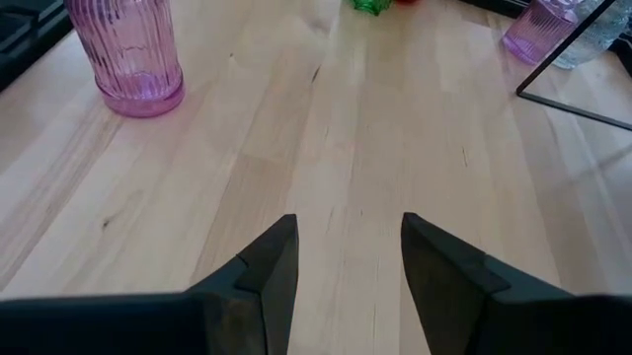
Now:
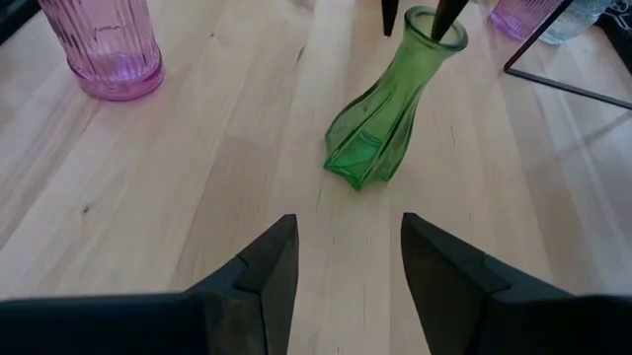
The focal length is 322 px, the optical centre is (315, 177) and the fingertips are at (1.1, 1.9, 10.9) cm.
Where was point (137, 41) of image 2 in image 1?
[162, 61]
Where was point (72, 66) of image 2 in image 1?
[99, 84]
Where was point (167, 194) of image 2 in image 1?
[184, 209]
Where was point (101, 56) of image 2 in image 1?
[127, 75]
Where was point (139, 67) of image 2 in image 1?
[162, 86]
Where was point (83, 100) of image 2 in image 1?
[107, 115]
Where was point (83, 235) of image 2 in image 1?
[103, 246]
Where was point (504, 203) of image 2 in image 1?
[516, 225]
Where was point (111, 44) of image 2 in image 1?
[136, 64]
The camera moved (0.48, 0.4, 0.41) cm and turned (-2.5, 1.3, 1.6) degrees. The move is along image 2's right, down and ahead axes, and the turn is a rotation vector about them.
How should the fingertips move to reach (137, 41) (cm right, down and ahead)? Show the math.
Same point in image 1: (162, 61)
Lens distortion: small
Without the rotation = (162, 61) rotated by (2.5, -1.3, -1.6) degrees = (147, 48)
Disparity in x = 147 − 137 = 10 px
Pixels from centre = 147 − 315 = -168 px
Depth = (focal length × move right − pixels from centre × move ahead) ÷ disparity = (322 × 0.48 − (-168) × 0.41) ÷ 10 = (154.56 − (-68.88)) ÷ 10 = 223.44 ÷ 10 = 22.3 cm
Right of the camera = (x − centre x) × depth ÷ focal length = (137 − 315) × 22.3 ÷ 322 = -12.3 cm
Down from the camera = (y − centre y) × depth ÷ focal length = (41 − 177) × 22.3 ÷ 322 = -9.4 cm
From the fingertips = (right, down, depth) − fingertips = (-12.3, -9.4, 22.3) − (1.1, 1.9, 10.9) = (-13.4, -11.3, 11.4) cm
Between the fingers? no
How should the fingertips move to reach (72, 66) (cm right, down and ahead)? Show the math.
Same point in image 1: (99, 84)
Lens distortion: small, but the parallax is too slight for a reliable depth
Estimated depth ≈ 22.8 cm
Right of the camera ≈ -17.4 cm
Down from the camera ≈ -8.0 cm
From the fingertips = (right, down, depth) − fingertips = (-17.4, -8.0, 22.8) − (1.1, 1.9, 10.9) = (-18.5, -9.9, 11.9) cm
Between the fingers? no
